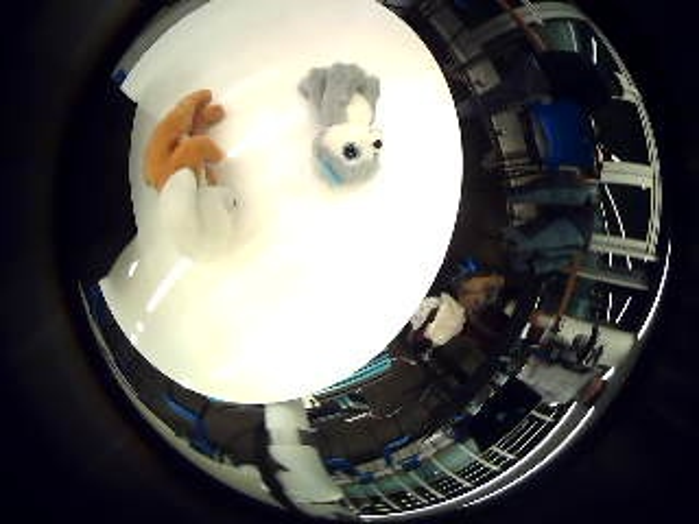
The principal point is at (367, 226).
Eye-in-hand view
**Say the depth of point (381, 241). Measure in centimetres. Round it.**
I'd say 24 centimetres.

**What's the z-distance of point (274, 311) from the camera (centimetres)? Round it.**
19 centimetres, roughly.

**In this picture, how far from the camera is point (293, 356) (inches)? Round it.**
I'd say 8 inches.

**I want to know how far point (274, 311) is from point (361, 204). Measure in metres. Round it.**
It's about 0.20 metres.

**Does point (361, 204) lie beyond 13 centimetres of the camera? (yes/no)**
Yes

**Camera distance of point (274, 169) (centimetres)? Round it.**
Point (274, 169) sits about 18 centimetres away.

